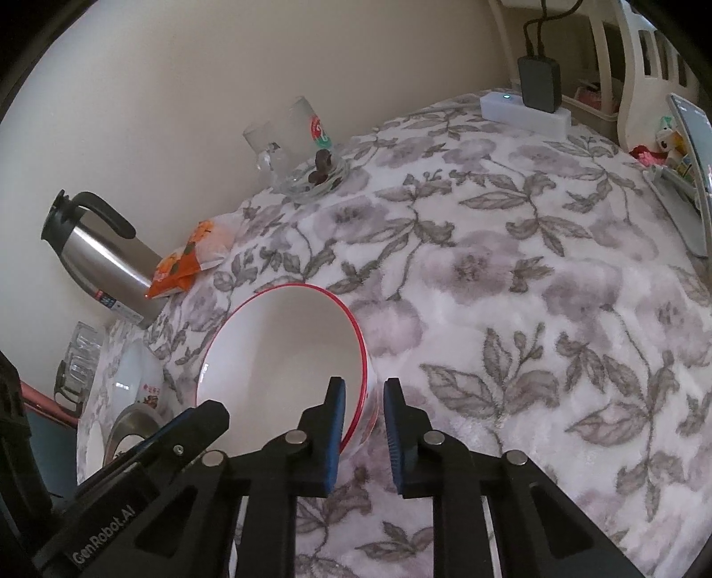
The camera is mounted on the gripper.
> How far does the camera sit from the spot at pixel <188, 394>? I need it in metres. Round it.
Approximately 0.24 metres.
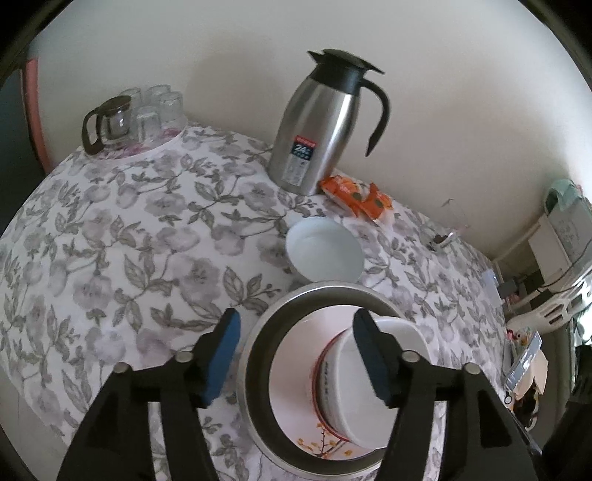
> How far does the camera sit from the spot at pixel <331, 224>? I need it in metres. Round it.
Approximately 0.34 metres.
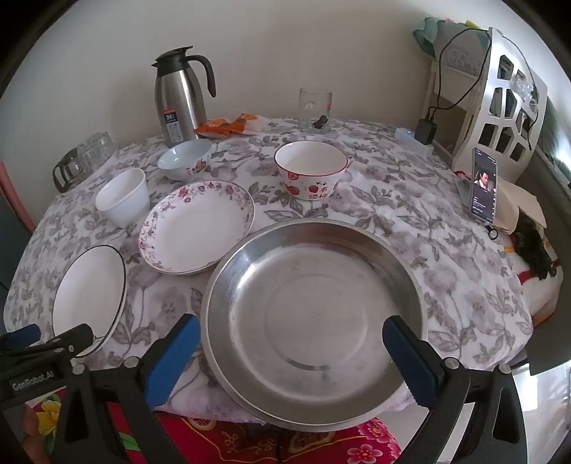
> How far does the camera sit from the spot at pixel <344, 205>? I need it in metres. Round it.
Approximately 0.33 metres.
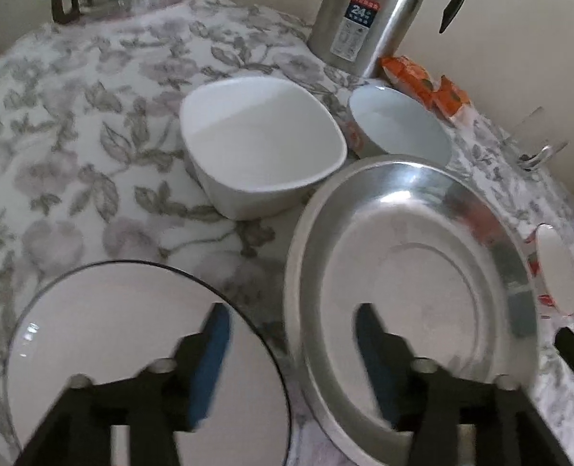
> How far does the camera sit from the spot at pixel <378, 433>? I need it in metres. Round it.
Approximately 0.14 metres.
